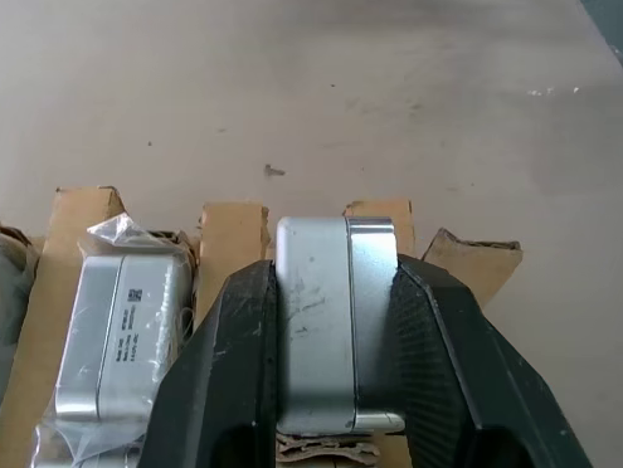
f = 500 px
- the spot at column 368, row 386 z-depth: 3.2 inches.
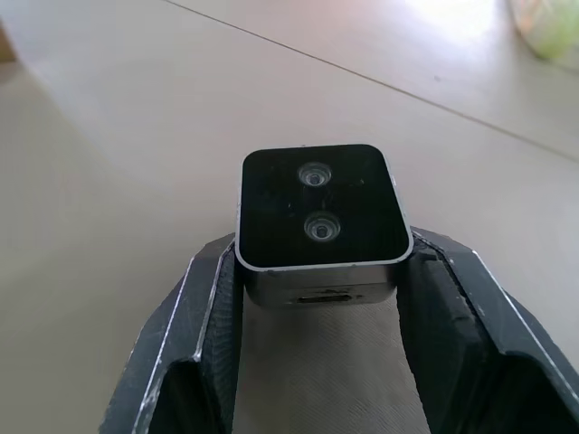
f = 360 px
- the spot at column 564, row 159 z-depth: 7.1 inches.
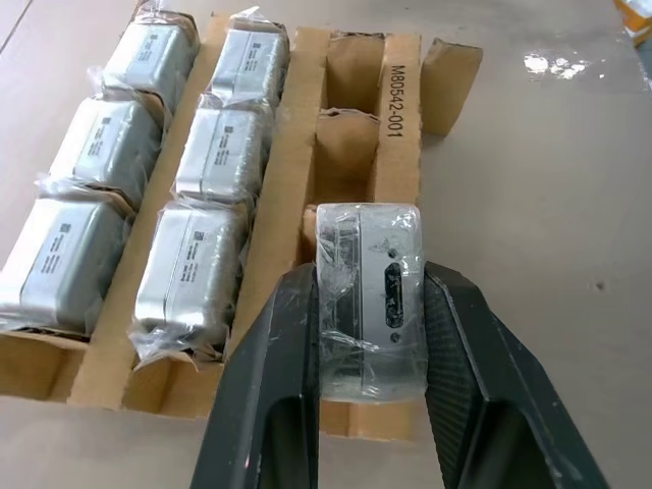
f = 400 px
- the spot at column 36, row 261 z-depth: 5.1 inches.
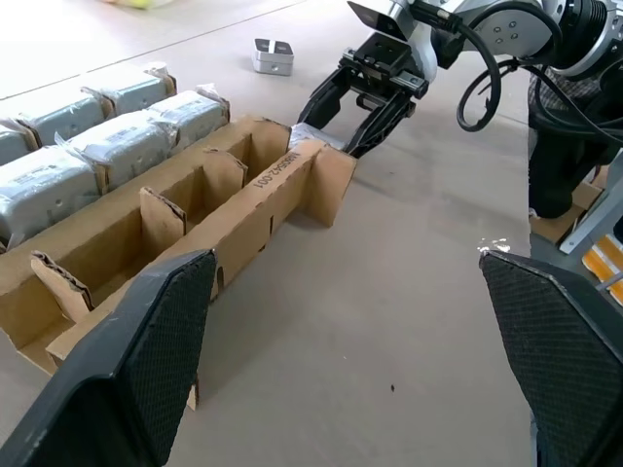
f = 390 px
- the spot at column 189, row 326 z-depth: 3.2 inches.
